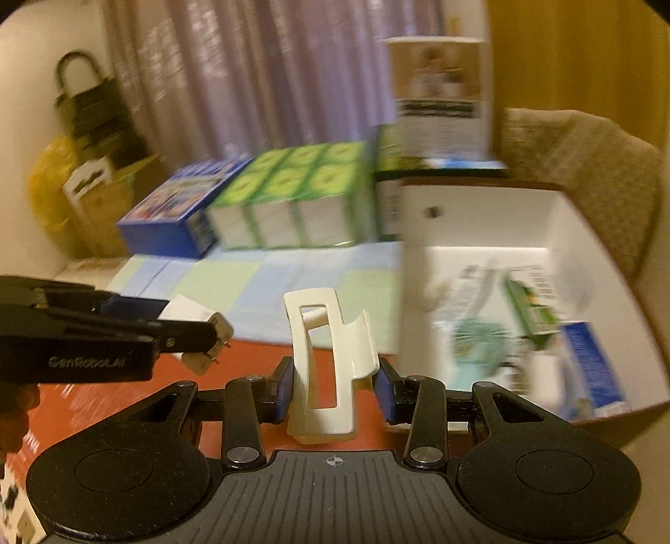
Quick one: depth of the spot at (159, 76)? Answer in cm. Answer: Estimated at 124.9 centimetres.
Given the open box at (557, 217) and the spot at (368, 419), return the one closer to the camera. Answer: Should be the spot at (368, 419).
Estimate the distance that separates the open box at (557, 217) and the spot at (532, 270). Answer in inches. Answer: Somewhere around 4.4 inches.
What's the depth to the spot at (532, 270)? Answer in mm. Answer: 350 millimetres.
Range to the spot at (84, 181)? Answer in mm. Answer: It's 1104 millimetres away.
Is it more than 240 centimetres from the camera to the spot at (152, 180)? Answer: nope
